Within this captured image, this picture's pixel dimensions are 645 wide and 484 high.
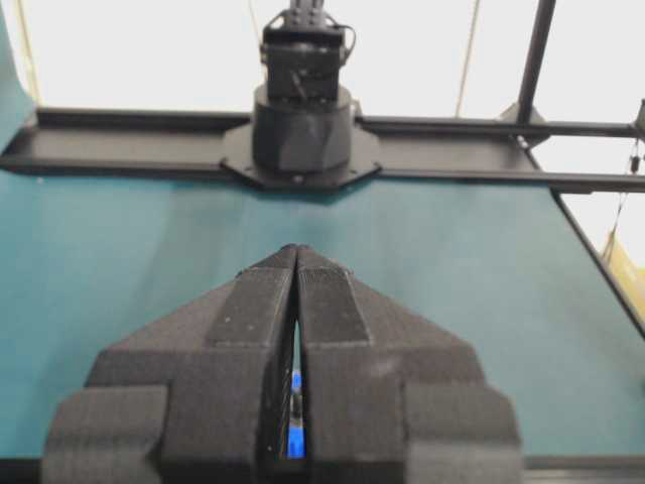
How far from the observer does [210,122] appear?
0.944 m

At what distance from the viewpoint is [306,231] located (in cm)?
69.6

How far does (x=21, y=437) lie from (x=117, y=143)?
0.525 meters

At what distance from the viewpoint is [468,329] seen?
0.558 meters

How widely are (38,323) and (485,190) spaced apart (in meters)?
0.521

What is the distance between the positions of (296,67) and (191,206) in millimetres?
197

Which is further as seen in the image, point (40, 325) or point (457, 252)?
point (457, 252)

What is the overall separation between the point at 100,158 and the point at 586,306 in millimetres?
616

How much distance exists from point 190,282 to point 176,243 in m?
0.075

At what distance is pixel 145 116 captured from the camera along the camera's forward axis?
37.12 inches

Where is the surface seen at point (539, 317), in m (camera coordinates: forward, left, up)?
(0.573, -0.205, -0.071)

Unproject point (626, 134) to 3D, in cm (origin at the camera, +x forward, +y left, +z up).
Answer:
(96.7, -47.8, 15.6)

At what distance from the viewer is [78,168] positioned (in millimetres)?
804

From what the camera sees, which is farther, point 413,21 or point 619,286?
point 413,21

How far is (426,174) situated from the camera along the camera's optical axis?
2.657ft

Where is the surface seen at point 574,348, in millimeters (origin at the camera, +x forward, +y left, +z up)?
(538, -222, -93)

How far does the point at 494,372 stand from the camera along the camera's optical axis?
0.513m

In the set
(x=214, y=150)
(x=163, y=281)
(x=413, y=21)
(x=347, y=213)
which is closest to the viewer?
(x=163, y=281)

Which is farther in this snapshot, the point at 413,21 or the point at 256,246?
the point at 413,21

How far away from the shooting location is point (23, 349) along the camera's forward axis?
528 millimetres

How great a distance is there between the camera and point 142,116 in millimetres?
943

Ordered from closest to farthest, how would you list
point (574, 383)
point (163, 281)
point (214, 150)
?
point (574, 383) < point (163, 281) < point (214, 150)

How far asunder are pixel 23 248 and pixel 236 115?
39.3 cm
